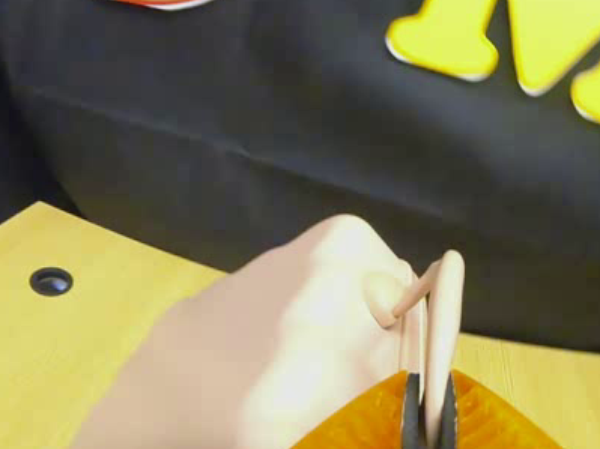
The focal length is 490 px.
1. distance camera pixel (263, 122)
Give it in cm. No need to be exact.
50 cm or so.
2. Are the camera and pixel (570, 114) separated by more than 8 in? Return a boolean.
true
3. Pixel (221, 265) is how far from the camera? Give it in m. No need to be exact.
Estimated at 0.61 m.
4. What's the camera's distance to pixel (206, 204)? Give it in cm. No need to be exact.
I'd say 57 cm.
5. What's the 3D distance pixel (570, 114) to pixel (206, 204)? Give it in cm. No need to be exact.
43 cm or so.
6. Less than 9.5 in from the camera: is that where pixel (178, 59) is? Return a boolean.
false
